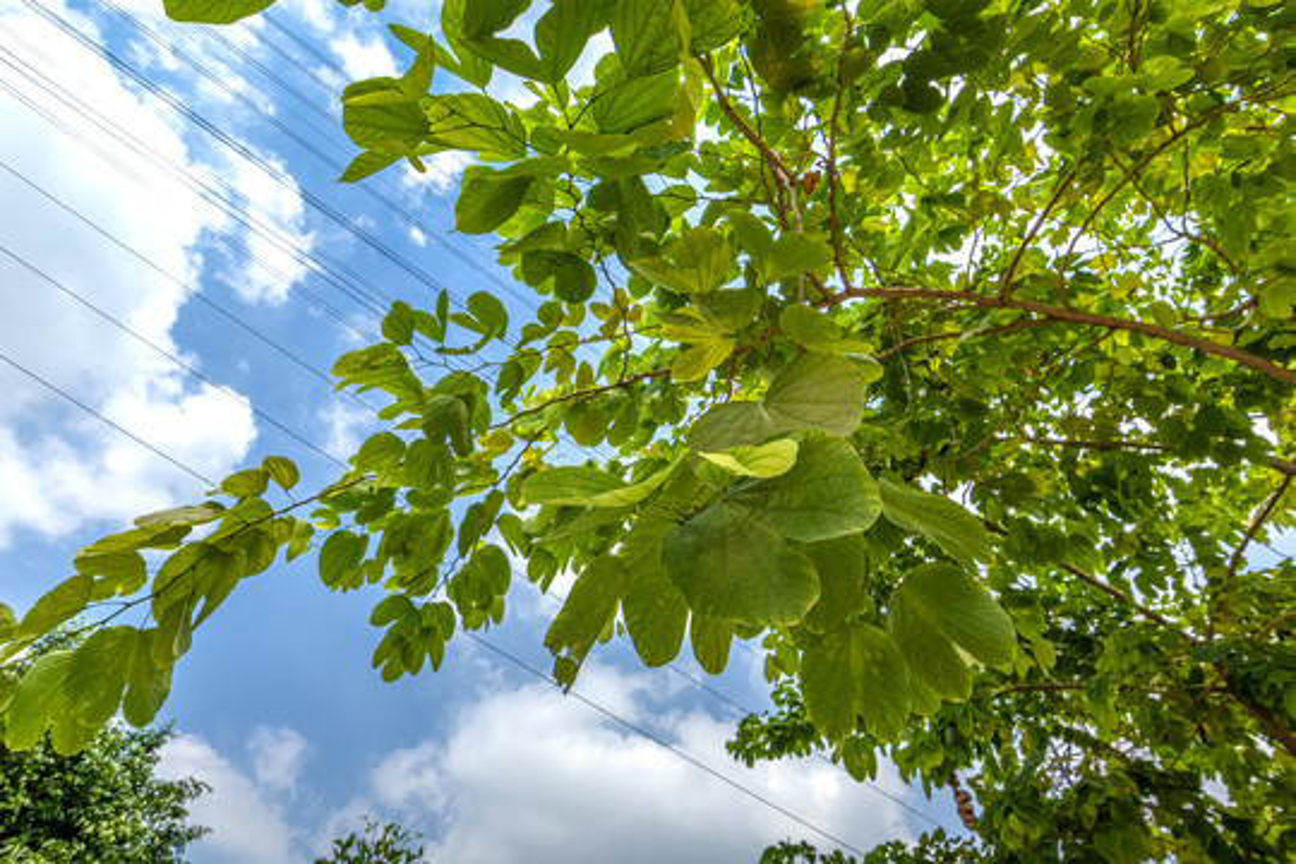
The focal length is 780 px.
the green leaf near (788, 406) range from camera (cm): 48.6
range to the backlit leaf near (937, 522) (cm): 46.8
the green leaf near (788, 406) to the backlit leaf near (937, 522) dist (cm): 11.2
